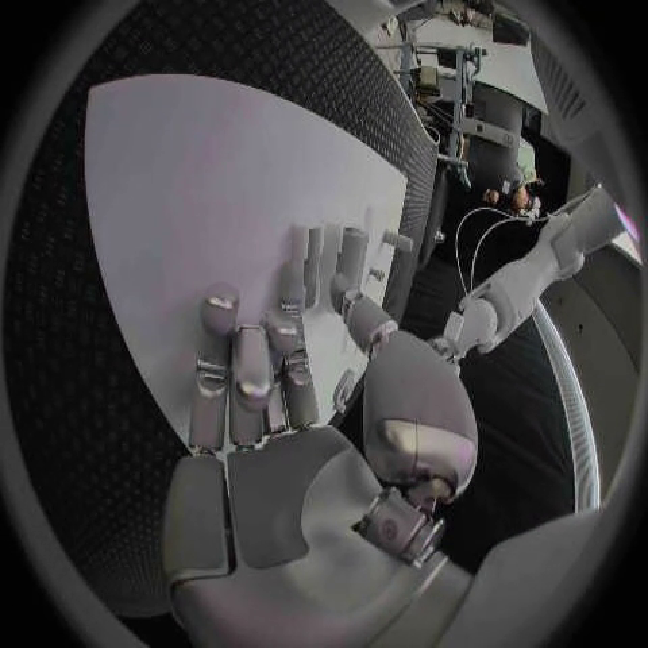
Depth estimate for pixel x=168, y=340, please. No need to be exact. Reply in plain English.
About 8 cm.
Depth estimate for pixel x=447, y=168, please. No need to be exact. Reply in plain English.
About 83 cm.
Depth estimate for pixel x=300, y=203, please. No need to be exact. Reply in plain English.
About 12 cm.
Depth estimate for pixel x=203, y=169, please. No need to be exact. Reply in plain English.
About 6 cm.
Depth estimate for pixel x=263, y=172, please. No need to be exact. Reply in plain English.
About 9 cm.
Depth estimate for pixel x=351, y=135, please. No need to be exact. Reply in plain English.
About 13 cm.
distance from camera to pixel x=331, y=172? No need to be exact. Reply in plain English.
That's 13 cm.
